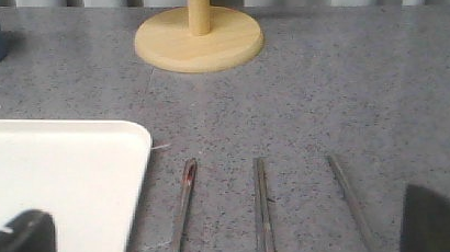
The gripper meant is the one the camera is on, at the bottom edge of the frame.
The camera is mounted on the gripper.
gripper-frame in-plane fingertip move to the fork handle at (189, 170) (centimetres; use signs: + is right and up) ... -3.2, -14.1
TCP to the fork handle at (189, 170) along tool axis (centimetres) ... 29.5
